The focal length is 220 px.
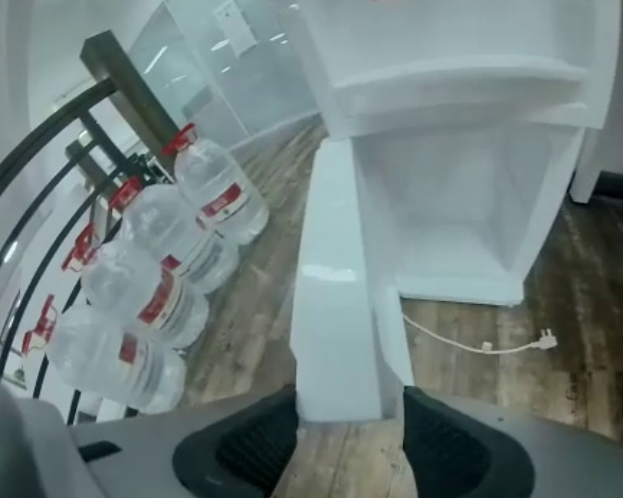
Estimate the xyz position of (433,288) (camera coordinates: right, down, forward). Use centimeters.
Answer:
(26.5, 8.1, 42.0)

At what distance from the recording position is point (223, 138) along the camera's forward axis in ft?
10.86

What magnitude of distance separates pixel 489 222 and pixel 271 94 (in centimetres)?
299.4

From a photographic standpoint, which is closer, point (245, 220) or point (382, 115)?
point (382, 115)

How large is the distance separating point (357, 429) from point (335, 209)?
0.43 meters

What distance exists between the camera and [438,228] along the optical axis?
0.46 meters

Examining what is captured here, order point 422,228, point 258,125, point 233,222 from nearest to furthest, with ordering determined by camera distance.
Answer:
point 422,228 → point 233,222 → point 258,125

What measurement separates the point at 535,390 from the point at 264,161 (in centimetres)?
212.6

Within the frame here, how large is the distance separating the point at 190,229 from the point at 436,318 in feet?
2.86

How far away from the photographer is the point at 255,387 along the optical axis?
51.9cm

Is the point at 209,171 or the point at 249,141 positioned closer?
the point at 209,171

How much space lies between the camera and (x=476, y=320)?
36.3 cm

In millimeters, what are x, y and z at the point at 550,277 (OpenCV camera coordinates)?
(546, 43, 322)

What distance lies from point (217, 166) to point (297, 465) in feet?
3.26

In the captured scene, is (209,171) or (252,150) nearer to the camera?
(209,171)

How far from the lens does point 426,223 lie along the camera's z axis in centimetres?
45.6

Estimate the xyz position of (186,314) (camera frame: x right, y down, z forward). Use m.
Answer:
(-0.466, 0.225, 0.742)

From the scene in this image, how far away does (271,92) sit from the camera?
252.1 cm

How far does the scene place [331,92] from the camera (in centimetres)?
20.5

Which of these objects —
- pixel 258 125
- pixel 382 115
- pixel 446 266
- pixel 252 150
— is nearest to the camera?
pixel 382 115

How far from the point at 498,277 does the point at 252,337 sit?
2.222 feet

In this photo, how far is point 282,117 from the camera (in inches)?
107.95

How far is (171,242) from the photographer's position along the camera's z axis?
0.76 metres
